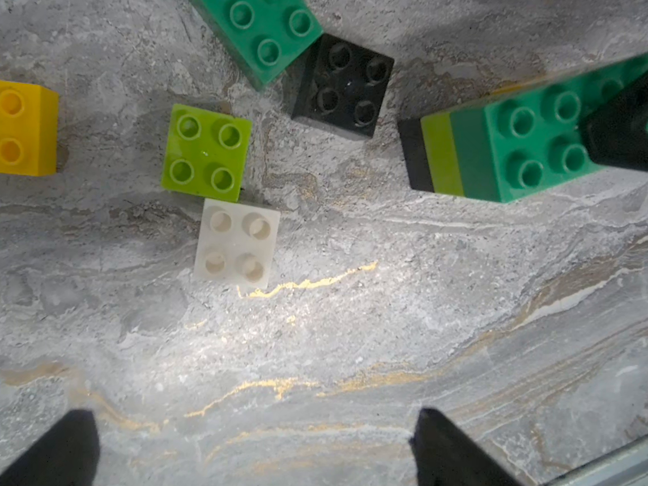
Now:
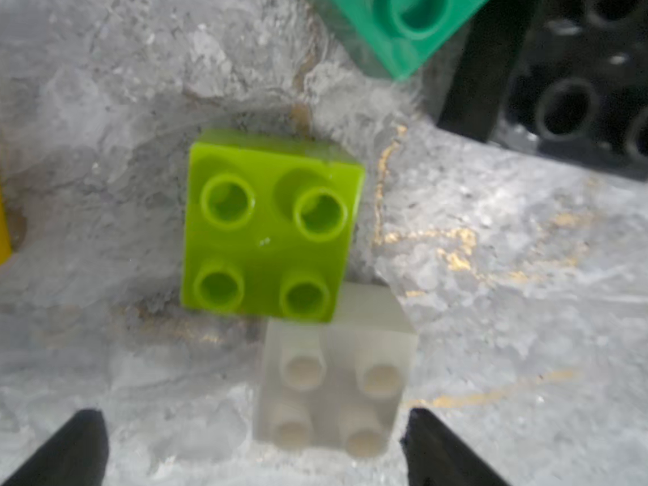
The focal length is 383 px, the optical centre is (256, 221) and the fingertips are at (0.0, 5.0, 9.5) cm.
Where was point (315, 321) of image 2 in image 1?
[229, 199]
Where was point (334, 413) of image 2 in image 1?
[238, 253]
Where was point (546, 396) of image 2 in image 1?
[363, 282]
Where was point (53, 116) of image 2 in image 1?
[96, 96]
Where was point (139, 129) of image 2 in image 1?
[142, 107]
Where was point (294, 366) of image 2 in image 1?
[217, 218]
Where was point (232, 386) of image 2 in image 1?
[180, 270]
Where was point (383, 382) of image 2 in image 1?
[263, 231]
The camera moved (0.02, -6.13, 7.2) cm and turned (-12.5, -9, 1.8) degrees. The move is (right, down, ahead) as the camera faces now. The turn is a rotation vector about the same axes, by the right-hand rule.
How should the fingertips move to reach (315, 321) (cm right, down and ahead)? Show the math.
In image 1: (229, 199)
Lens distortion: small
Corrected for the turn = (229, 199) rotated by (12.5, 9, -1.8) degrees = (288, 112)
Disparity in y = 112 - 321 = -209 px
Pixels from centre = 112 - 221 = -109 px
Depth = (focal length · move down - pixels from centre · move ahead) / disparity = (383 · (-6.13) - (-109) · 7.2) / (-209) = (-2347.79 - (-784.8)) / (-209) = -1562.99 / (-209) = 7.5 cm
Right of the camera ≈ 1.1 cm
Down from the camera ≈ 1.8 cm
Offset = (right, down, depth) - fingertips = (1.1, 1.8, 7.5) - (0.0, 5.0, 9.5) = (1.1, -3.2, -2.0) cm
Between the fingers? no
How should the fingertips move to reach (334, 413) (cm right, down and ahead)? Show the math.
In image 1: (238, 253)
Lens distortion: small
Corrected for the turn = (238, 253) rotated by (12.5, 9, -1.8) degrees = (298, 168)
Disparity in y = 168 - 413 = -245 px
Pixels from centre = 168 - 221 = -53 px
Depth = (focal length · move down - pixels from centre · move ahead) / disparity = (383 · (-6.13) - (-53) · 7.2) / (-245) = (-2347.79 - (-381.6)) / (-245) = -1966.19 / (-245) = 8.0 cm
Right of the camera ≈ 1.6 cm
Down from the camera ≈ 3.8 cm
Offset = (right, down, depth) - fingertips = (1.6, 3.8, 8.0) - (0.0, 5.0, 9.5) = (1.6, -1.2, -1.5) cm
Between the fingers? maybe
